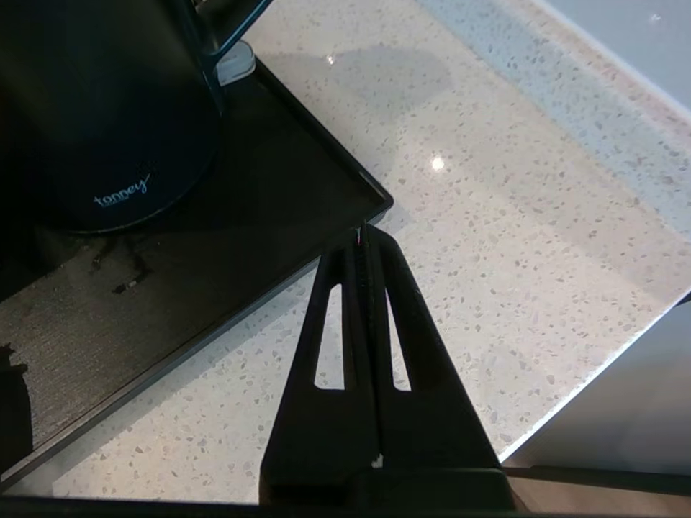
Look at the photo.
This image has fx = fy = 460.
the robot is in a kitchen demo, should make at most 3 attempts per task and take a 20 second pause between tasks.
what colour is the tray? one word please black
What distance separates the spot at (x=120, y=365) from the camera, in centimetres? Return JSON. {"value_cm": 22.2}
what depth is the black tray at (x=205, y=259) at
Give it in centimetres. Return JSON. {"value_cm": 24.6}
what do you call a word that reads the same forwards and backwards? a palindrome
The kettle at (x=39, y=108) — depth, in centimetres? Return JSON. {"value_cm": 17.3}
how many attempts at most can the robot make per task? 3 attempts
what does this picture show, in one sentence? a black gripper pointing at the corner of a black tray that holds a dark vessel with a handle, on a pale speckled counter.
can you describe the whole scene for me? a black tray sits on a pale speckled countertop, with a dark vessel with a handle standing on it at the upper left. the black fingers of a gripper reach in from the bottom, with their tips near the tray's corner. the edge of the counter shows at the lower right.
